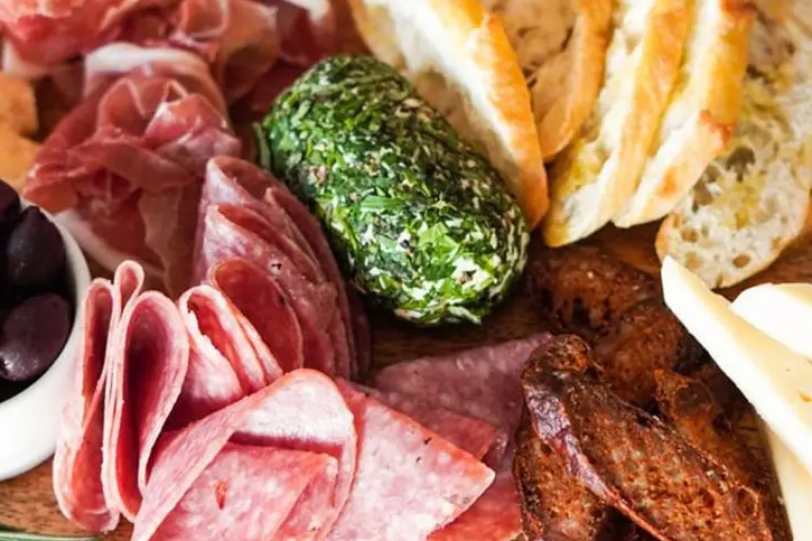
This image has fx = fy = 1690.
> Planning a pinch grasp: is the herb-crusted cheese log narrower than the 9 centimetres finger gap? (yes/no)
yes
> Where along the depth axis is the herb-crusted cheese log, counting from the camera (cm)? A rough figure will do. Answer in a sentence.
It's 47 centimetres away.
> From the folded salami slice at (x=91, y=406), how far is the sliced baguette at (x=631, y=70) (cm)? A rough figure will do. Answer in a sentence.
My estimate is 18 centimetres.
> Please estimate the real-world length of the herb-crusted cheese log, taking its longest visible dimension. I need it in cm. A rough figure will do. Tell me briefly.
Best guess, 8 centimetres.
